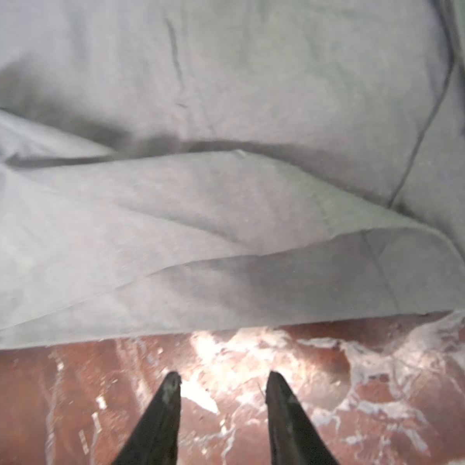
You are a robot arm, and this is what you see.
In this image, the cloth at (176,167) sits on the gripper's left.
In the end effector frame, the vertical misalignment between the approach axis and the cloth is six centimetres up.
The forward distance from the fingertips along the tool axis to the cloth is six centimetres.
